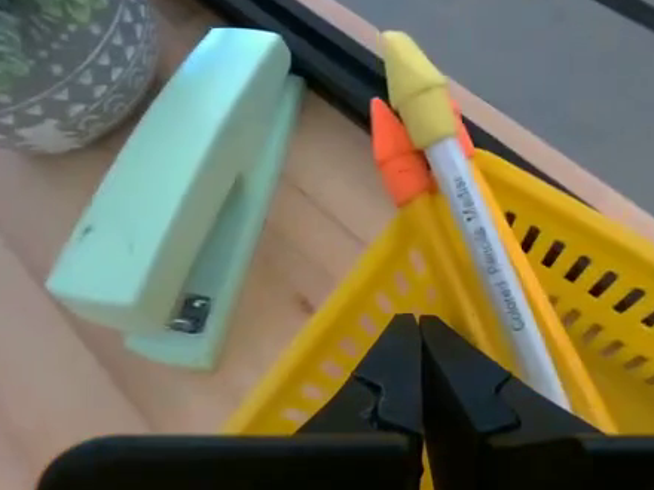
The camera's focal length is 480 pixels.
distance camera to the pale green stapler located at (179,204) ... 138 millimetres
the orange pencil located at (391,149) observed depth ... 107 millimetres
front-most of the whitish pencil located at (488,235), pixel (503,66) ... the whitish pencil located at (488,235)
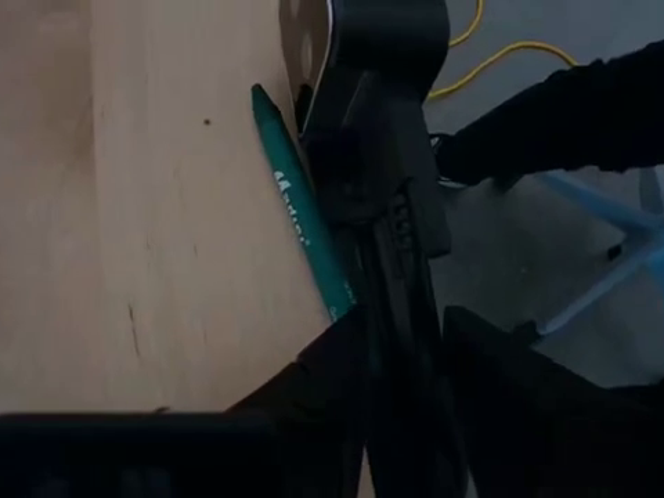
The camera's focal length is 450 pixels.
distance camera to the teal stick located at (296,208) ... 122 millimetres
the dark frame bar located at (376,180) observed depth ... 105 millimetres
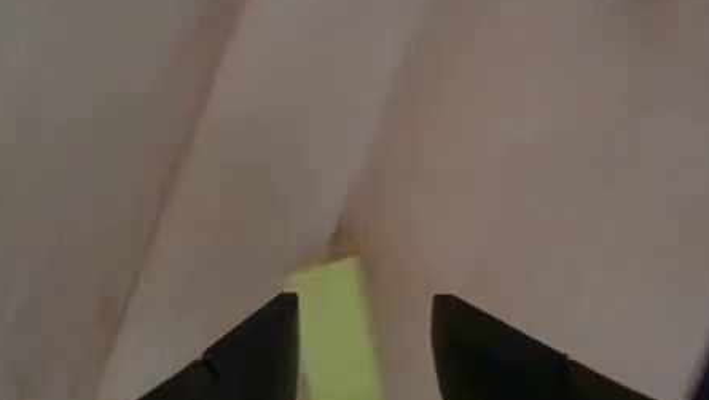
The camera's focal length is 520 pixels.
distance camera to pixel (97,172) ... 134 millimetres
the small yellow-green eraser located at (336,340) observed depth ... 151 millimetres
